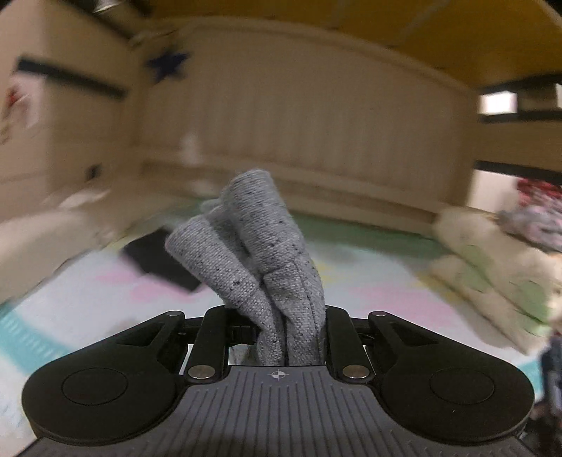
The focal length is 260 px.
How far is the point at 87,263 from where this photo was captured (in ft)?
1.747

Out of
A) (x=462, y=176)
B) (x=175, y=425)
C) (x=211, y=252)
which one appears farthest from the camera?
(x=462, y=176)

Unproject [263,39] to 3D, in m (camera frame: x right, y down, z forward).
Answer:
(-0.118, -1.080, 1.147)

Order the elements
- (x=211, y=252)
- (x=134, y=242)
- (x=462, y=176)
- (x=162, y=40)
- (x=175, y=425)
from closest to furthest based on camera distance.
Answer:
(x=175, y=425) < (x=211, y=252) < (x=134, y=242) < (x=162, y=40) < (x=462, y=176)

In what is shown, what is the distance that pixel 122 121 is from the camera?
3.197 feet

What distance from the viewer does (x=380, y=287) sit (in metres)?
0.716

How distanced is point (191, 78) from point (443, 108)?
146.6 centimetres

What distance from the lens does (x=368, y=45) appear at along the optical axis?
45.68 inches

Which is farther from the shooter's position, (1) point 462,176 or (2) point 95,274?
(1) point 462,176

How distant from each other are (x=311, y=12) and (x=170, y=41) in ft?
2.625

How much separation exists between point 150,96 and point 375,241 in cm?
140.9

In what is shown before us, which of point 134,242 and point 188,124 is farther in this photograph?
point 188,124

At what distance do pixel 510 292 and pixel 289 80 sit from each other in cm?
133.5

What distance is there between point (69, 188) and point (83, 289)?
520 millimetres

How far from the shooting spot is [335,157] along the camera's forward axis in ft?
4.335

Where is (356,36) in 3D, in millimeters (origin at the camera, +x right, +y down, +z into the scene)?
(401, -1140, 1139)

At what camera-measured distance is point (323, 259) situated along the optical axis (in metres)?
0.857

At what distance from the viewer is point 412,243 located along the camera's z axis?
122.3cm

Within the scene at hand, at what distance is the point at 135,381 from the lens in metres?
0.053

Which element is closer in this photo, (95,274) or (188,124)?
(95,274)

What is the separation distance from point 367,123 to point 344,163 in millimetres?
265

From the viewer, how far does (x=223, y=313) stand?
0.327ft

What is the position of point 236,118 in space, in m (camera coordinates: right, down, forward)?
(-0.252, -0.617, 1.251)
